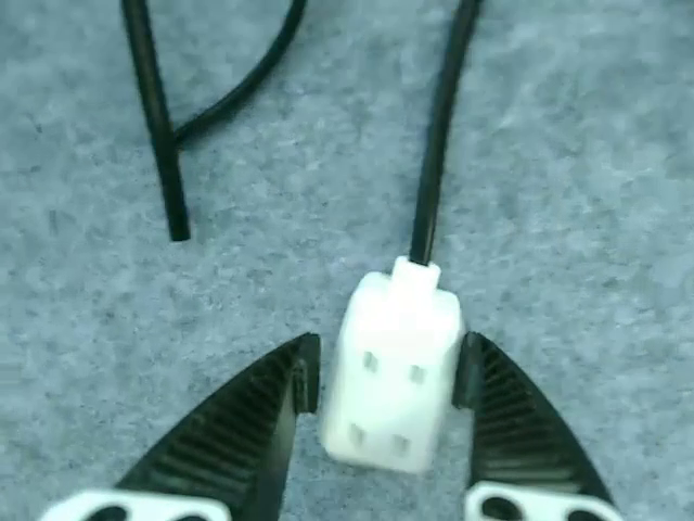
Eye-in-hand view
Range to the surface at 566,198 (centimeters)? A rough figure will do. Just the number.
13

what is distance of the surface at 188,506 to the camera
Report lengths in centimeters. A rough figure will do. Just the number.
8

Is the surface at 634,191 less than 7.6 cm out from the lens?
no

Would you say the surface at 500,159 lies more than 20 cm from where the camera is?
no

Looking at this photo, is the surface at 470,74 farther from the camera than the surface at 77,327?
no

